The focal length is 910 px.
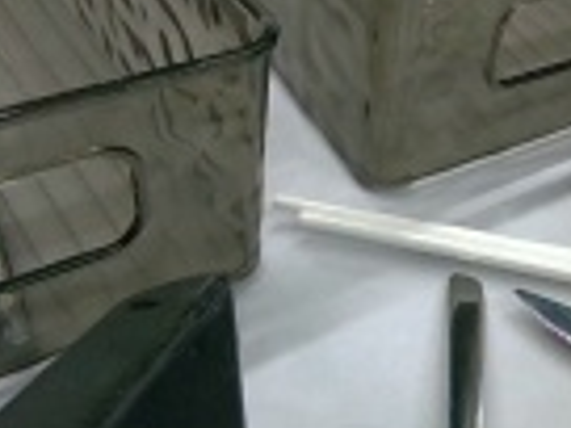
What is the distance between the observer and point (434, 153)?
0.27 m

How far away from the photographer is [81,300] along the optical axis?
221 millimetres

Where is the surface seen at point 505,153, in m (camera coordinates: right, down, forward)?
(0.071, -0.020, 0.288)

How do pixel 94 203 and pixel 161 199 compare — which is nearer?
pixel 161 199

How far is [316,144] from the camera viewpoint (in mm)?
288

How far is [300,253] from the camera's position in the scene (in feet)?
0.85

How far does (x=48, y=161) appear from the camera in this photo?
0.19 m

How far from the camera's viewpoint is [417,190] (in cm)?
27.7

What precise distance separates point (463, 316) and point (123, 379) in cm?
17.0

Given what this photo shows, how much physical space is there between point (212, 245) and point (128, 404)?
0.514 ft

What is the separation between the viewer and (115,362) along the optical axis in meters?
0.08

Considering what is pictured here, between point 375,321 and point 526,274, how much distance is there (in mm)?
48

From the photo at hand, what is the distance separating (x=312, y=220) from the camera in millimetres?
265

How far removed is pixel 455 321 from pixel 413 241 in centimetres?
3.1

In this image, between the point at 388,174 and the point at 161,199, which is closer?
the point at 161,199

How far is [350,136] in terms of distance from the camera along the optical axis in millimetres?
269

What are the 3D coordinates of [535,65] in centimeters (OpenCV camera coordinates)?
(8.9, -5.4, 31.8)

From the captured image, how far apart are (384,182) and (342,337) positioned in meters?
0.06

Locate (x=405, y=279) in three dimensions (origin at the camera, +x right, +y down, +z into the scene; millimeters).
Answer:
(34, 18, 253)

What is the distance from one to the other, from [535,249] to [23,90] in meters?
0.16
